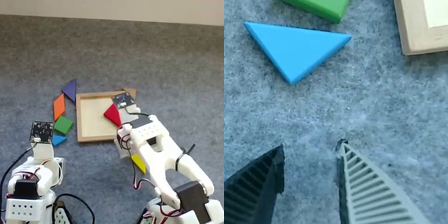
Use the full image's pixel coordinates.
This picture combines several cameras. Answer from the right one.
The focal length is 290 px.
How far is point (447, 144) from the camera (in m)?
0.127
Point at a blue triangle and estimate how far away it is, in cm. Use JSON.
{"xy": [296, 49], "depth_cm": 12.2}
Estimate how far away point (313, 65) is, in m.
0.122
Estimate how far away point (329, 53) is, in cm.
12.3
